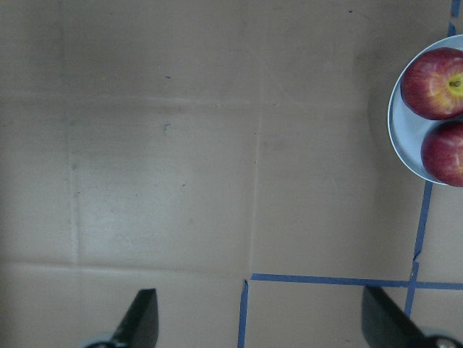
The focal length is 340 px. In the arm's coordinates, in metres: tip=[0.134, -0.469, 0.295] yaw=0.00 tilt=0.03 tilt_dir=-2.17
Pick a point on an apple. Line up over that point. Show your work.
Apple: pixel (431, 83)
Spot straight below the gripper: (246, 190)
Error right in the image ≈ 0.198 m
Error up in the image ≈ 0.126 m
Image right, in the arm's axes = (cos(yaw), sin(yaw)) = (cos(0.00), sin(0.00)) = (1.000, 0.000)
Image up, in the arm's axes = (-sin(yaw), cos(yaw)) = (0.000, 1.000)
Move = error right · image right + error up · image up = 0.198 · (1.000, 0.000) + 0.126 · (0.000, 1.000) = (0.198, 0.126) m
New position = tip + move = (0.134, -0.469) + (0.198, 0.126) = (0.332, -0.343) m
Distance to move = √(0.198² + 0.126²) = 0.235 m
Already lined up (within 0.02 m)? 0.235 ≥ 0.02, so no
